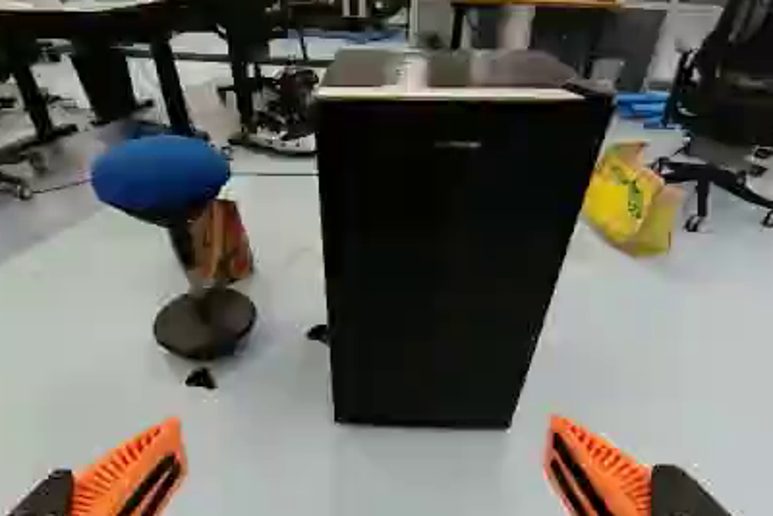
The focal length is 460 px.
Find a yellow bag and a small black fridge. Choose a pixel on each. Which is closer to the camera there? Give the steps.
Yellow bag: at (629, 200), depth ≈ 181.2 cm
Small black fridge: at (453, 261), depth ≈ 85.7 cm
Comparison: 85.7 < 181.2
Closer to the camera: small black fridge
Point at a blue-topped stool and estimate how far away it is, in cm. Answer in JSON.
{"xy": [159, 180], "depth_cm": 101.2}
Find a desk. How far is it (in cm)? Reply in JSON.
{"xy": [120, 8], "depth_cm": 158.7}
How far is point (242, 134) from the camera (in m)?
2.817
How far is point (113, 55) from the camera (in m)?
3.015
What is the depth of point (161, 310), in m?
1.554
